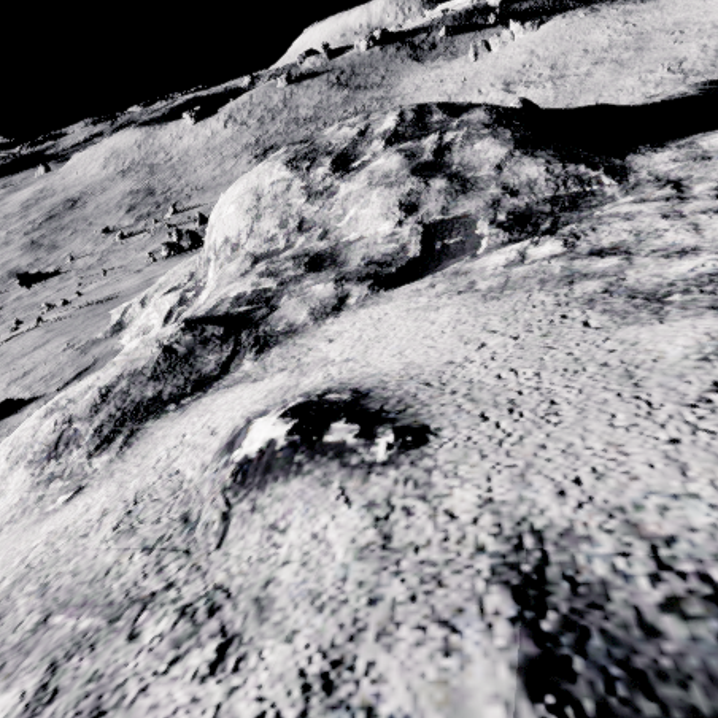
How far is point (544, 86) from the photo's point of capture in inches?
2268

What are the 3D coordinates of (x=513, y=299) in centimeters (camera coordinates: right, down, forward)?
(84, -31, 288)

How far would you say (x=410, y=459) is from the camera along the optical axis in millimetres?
1714

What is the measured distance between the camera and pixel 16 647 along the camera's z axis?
152 centimetres

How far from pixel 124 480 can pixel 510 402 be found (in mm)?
1926

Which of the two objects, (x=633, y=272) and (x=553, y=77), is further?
(x=553, y=77)

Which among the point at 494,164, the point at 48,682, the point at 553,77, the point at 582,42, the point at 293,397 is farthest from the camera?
the point at 582,42

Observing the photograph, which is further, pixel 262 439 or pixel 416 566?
pixel 262 439

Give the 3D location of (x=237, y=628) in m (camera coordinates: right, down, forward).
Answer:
(-0.33, 0.73, 1.28)

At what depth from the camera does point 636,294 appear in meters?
2.49

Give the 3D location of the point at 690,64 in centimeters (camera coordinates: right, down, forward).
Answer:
(2630, -2316, 4474)

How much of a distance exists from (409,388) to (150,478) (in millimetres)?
1305

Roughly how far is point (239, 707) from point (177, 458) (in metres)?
1.56

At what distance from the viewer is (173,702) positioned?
1117mm

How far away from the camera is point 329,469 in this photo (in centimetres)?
178

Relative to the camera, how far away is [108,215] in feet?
234

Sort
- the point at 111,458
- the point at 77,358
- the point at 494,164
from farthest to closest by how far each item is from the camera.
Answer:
the point at 77,358 → the point at 494,164 → the point at 111,458

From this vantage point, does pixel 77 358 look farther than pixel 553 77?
No

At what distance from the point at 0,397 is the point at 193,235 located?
32078 millimetres

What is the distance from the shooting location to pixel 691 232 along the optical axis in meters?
2.92

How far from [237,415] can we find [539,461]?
5.02ft

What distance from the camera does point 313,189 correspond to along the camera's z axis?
6.22 m

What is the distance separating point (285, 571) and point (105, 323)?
10418 millimetres
